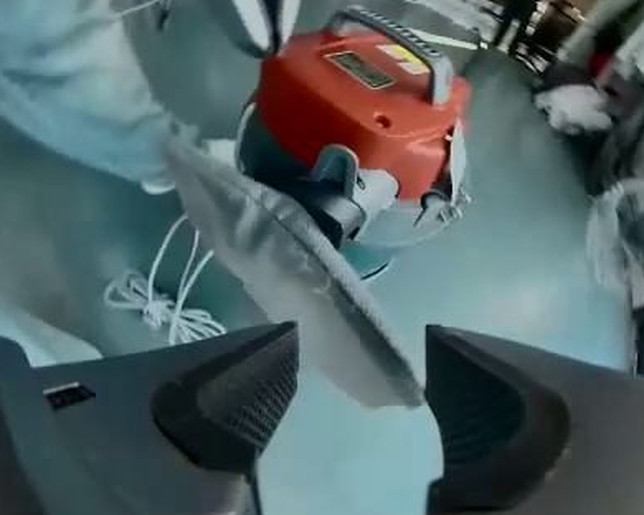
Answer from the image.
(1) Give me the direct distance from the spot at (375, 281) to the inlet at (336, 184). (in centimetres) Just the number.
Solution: 41.4
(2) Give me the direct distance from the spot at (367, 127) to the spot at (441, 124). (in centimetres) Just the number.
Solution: 8.2
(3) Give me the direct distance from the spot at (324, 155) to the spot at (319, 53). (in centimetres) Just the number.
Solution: 12.2
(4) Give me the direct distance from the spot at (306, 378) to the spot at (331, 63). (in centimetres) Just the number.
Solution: 51.9
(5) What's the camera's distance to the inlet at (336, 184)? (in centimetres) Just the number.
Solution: 18.1
